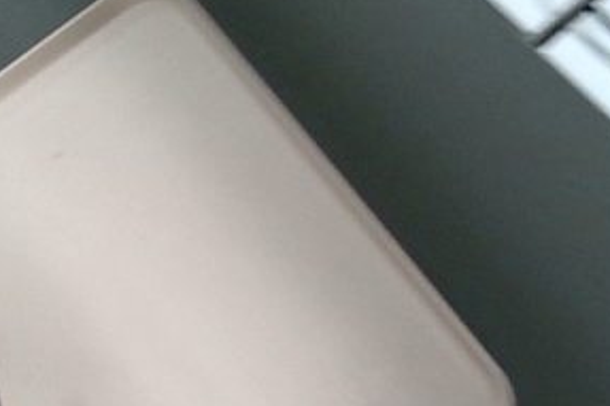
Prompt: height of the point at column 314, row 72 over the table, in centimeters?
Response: Around 0.0 cm.

